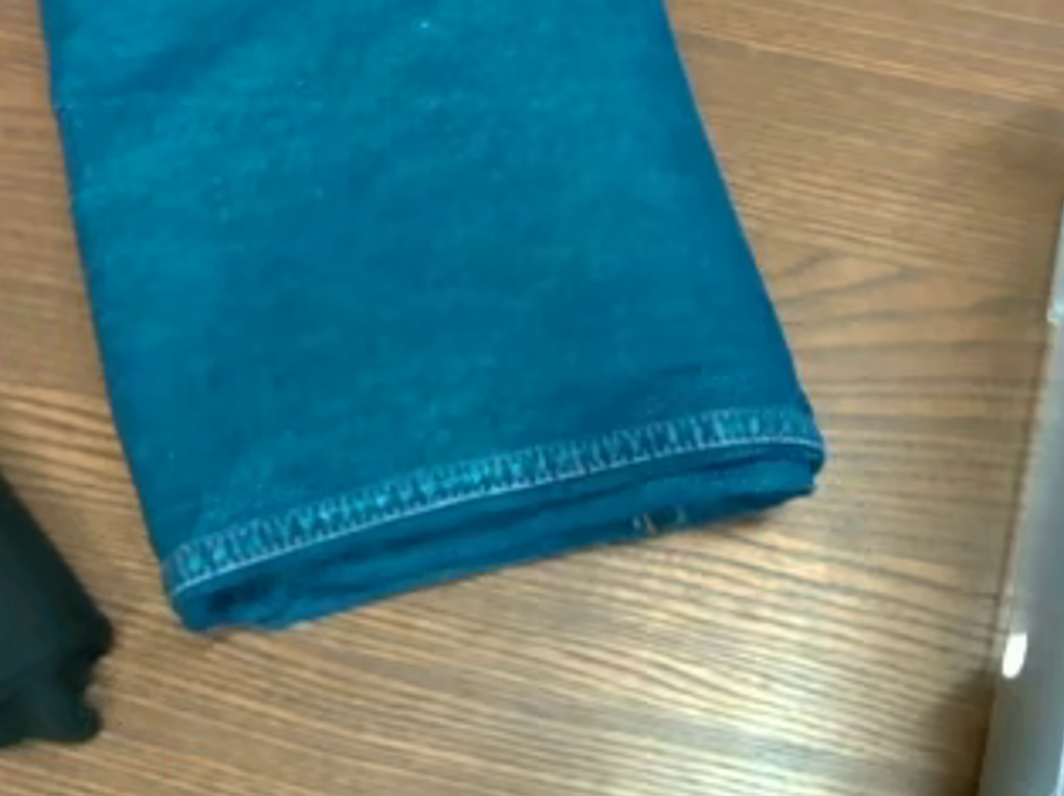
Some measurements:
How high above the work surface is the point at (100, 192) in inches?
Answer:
Relative to the work surface, the height of the point at (100, 192) is 1.9 inches.
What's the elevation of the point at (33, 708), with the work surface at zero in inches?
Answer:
Relative to the work surface, the height of the point at (33, 708) is 0.9 inches.
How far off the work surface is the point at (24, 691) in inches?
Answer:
Measured up from the work surface, the point at (24, 691) is at 1.1 inches.
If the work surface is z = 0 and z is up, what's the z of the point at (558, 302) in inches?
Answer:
Measured up from the work surface, the point at (558, 302) is at 2.4 inches.
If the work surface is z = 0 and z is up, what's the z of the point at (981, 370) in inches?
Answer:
Measured up from the work surface, the point at (981, 370) is at 0.0 inches.
